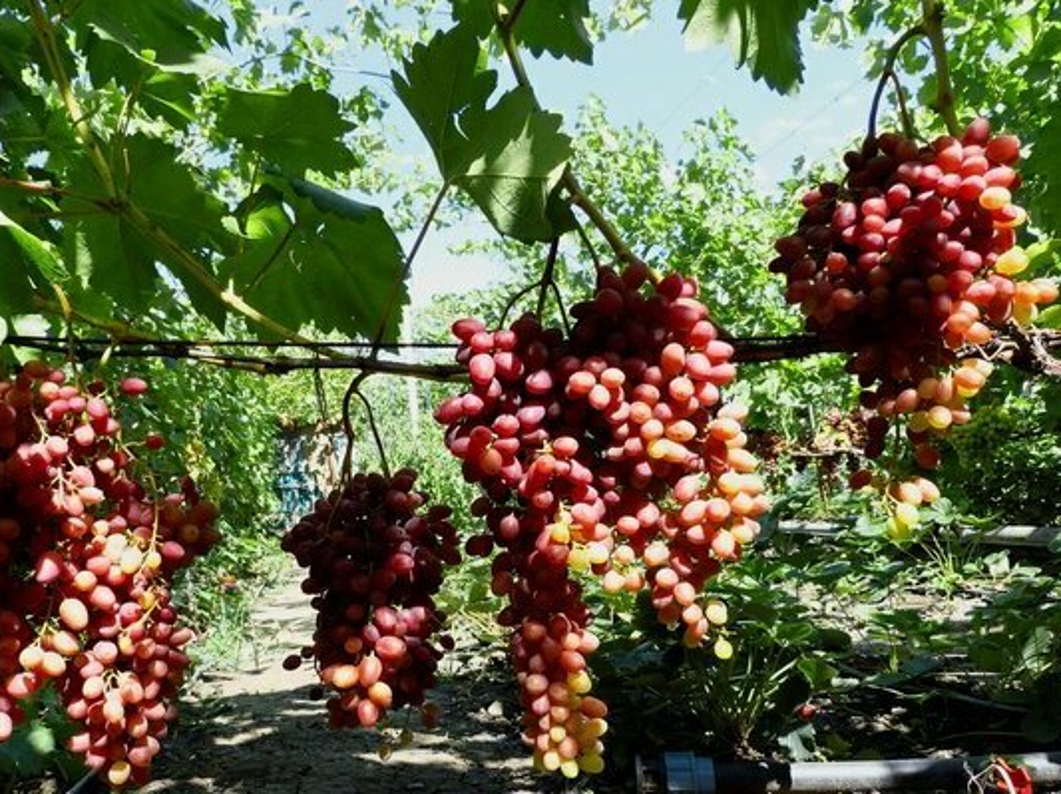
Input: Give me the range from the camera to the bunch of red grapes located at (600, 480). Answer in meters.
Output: 0.962 m
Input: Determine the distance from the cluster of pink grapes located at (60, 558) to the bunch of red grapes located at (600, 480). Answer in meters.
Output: 0.371 m
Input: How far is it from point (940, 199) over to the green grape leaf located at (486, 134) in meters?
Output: 0.304 m
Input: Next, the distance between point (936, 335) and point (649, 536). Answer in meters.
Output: 0.211 m
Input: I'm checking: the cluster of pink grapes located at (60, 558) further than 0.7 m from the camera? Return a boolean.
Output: True
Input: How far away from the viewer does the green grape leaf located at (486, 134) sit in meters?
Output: 1.064 m
